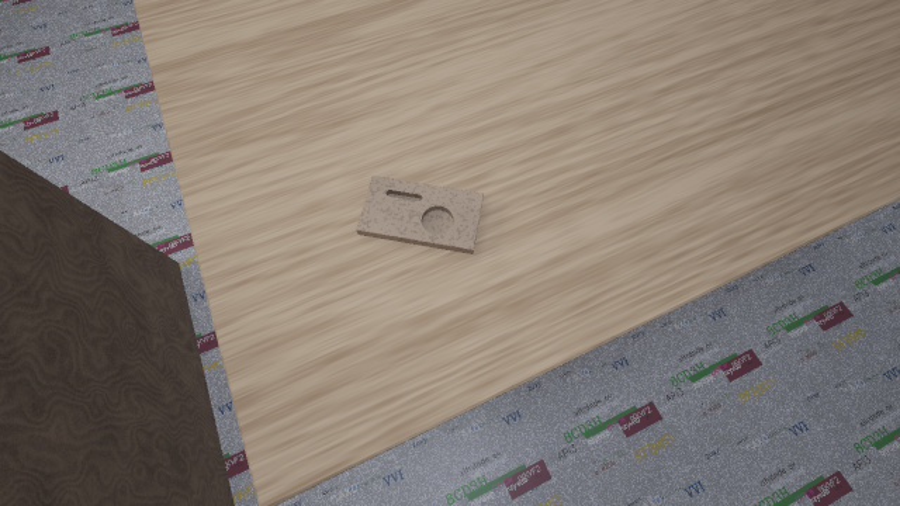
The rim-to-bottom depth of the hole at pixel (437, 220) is 0.007 meters.
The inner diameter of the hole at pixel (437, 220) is 0.027 meters.
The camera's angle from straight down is 23 degrees.
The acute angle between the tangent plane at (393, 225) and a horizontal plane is 0 degrees.
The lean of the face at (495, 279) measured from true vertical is 90 degrees.
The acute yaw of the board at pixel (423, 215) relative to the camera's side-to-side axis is 10 degrees.
